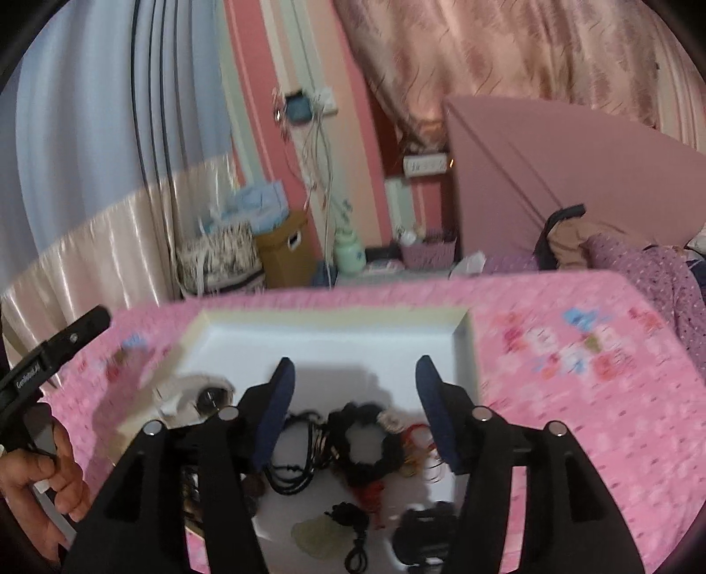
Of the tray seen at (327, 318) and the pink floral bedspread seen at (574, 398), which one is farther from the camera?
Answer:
tray
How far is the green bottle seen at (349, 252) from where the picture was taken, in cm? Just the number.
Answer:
96.1
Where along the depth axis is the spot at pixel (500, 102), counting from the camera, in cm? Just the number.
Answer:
58.5
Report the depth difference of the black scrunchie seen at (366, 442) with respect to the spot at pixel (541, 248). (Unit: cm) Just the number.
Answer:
-54.4
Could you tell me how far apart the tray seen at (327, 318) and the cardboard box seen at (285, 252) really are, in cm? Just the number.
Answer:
58.9
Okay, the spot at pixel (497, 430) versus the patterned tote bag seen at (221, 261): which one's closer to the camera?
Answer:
spot at pixel (497, 430)
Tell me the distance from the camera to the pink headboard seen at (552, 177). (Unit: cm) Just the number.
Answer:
63.8
